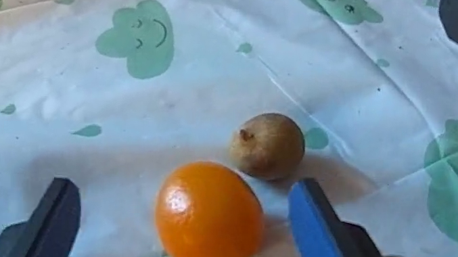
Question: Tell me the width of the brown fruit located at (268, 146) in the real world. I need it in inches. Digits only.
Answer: 1.1

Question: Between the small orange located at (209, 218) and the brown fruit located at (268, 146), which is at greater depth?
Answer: brown fruit

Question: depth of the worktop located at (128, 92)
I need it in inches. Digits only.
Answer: 7.9

